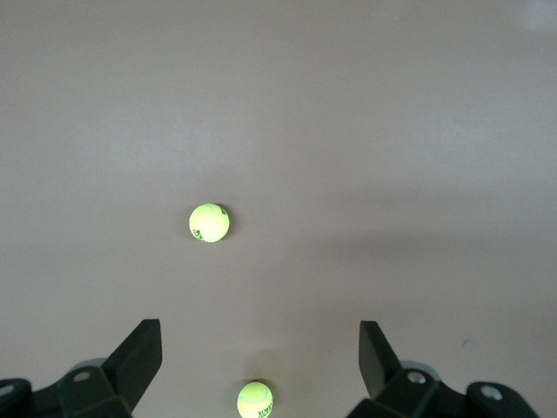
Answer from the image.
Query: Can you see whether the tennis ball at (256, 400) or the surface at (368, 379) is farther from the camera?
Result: Between the tennis ball at (256, 400) and the surface at (368, 379), the object deeper in the scene is the tennis ball at (256, 400).
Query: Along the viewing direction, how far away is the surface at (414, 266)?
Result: The depth of the surface at (414, 266) is 63.7 cm.
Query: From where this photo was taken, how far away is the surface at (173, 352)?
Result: Relative to the camera, the surface at (173, 352) sits at a depth of 66.5 cm.
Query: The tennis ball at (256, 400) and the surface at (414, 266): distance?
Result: As the crow flies, the tennis ball at (256, 400) to the surface at (414, 266) is 38.8 cm.
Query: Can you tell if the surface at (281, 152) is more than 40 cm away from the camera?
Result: yep
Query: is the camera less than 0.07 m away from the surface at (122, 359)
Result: nope
